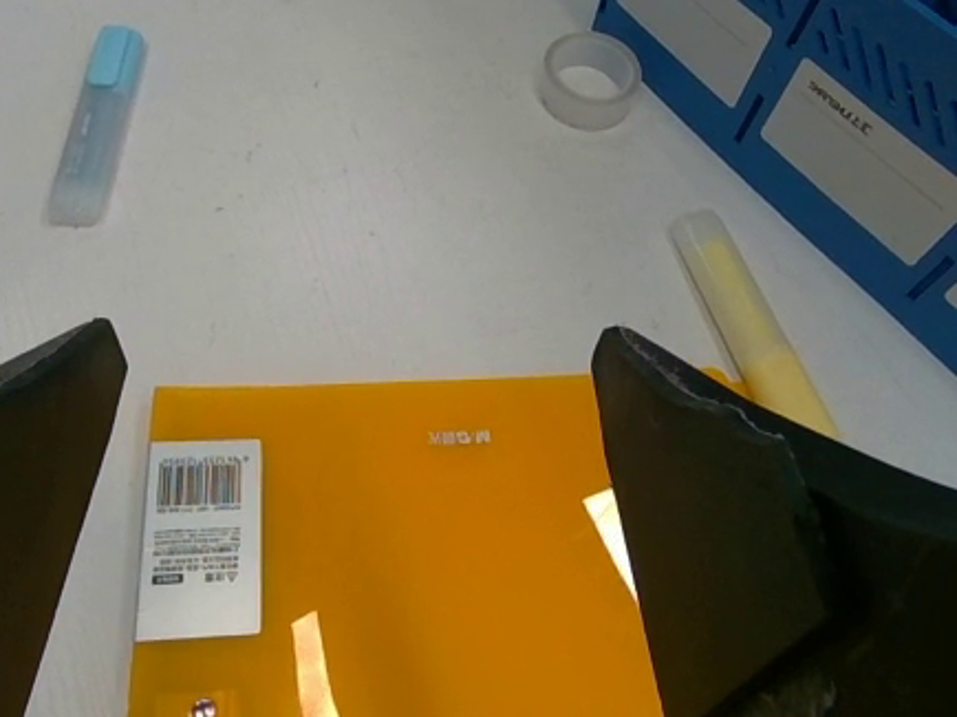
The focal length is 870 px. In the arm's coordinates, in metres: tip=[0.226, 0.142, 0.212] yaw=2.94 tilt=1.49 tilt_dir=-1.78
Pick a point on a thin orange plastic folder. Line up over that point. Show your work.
Thin orange plastic folder: pixel (415, 541)
Spot straight below the gripper: (346, 603)
Offset right in the picture ~ 0.025 m
Offset up in the picture ~ 0.022 m
Picture right, in the arm's axes = (cos(yaw), sin(yaw)) = (cos(2.94), sin(2.94)) = (-0.980, 0.200)
Picture up, in the arm's axes = (-sin(yaw), cos(yaw)) = (-0.200, -0.980)
Move = offset right * picture right + offset up * picture up = 0.025 * (-0.980, 0.200) + 0.022 * (-0.200, -0.980) = (-0.029, -0.017) m
Target = tip + move = (0.226, 0.142) + (-0.029, -0.017) = (0.197, 0.125) m
Length of the move = sqrt((-0.029)**2 + (-0.017)**2) = 0.034 m
Lined up already (within 0.02 m)? 0.034 >= 0.02, so no
